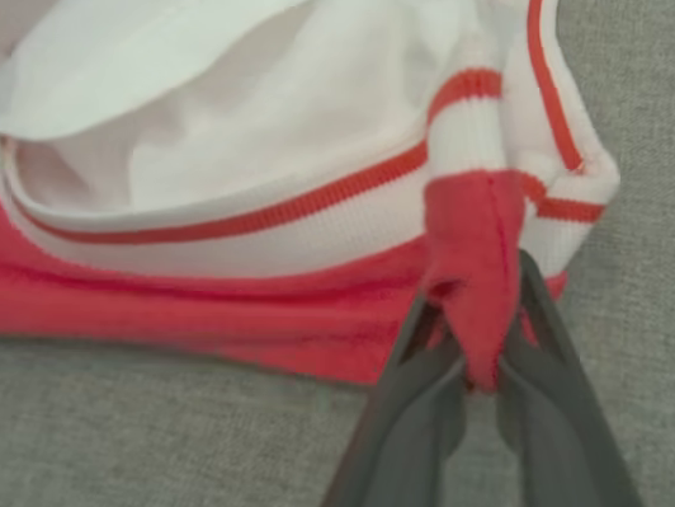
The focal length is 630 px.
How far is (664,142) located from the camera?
135mm

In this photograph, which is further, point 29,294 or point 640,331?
point 29,294

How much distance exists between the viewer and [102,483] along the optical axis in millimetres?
129

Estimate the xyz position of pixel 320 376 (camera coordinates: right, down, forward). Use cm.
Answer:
(-0.3, 2.4, 12.6)

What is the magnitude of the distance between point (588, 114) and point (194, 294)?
0.09m

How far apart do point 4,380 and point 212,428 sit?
1.83 inches

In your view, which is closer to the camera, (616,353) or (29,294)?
(616,353)

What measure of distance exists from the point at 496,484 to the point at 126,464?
70mm

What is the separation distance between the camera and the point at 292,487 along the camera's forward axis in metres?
0.12

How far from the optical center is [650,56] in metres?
0.15

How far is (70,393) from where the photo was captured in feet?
0.45

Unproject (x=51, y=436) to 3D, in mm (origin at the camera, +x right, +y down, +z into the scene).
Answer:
(-55, 35, 135)

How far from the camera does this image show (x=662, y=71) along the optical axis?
143 millimetres

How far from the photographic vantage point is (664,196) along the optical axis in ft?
0.42

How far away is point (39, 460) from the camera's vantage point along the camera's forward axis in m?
0.13

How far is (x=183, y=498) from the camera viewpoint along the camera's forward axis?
12.4 centimetres

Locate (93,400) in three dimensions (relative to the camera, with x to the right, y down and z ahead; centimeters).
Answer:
(-4.7, 2.9, 13.6)

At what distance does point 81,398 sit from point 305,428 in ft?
0.15

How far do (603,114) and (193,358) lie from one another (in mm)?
107

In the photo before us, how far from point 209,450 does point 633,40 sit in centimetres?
13.8
